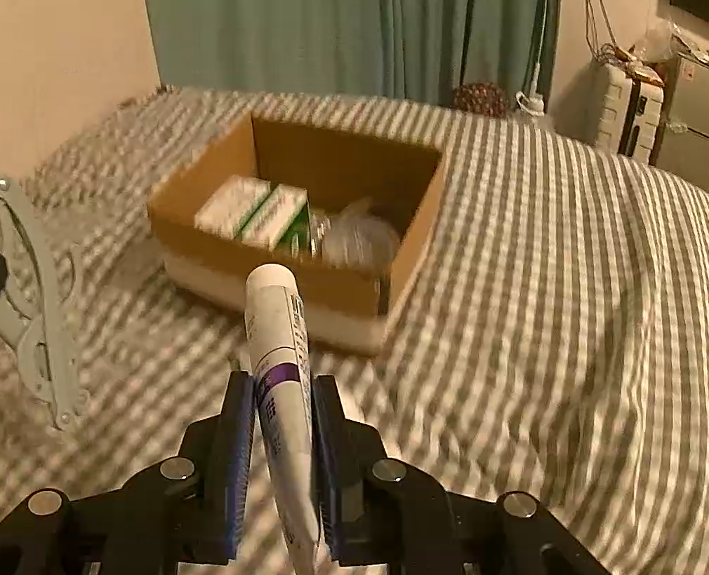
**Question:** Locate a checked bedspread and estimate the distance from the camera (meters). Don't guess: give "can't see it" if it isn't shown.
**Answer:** (598, 309), 0.37 metres

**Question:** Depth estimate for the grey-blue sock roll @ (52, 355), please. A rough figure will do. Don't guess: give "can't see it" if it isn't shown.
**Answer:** can't see it

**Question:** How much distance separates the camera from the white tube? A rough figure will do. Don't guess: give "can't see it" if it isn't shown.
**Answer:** The camera is 0.11 metres from the white tube.

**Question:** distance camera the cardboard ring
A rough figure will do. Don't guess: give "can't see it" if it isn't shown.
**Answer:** can't see it

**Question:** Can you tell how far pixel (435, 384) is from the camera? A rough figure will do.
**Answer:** 0.33 metres or so.

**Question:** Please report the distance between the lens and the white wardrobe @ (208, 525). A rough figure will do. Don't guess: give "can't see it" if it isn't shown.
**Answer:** can't see it

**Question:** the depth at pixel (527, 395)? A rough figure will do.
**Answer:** About 0.32 metres.

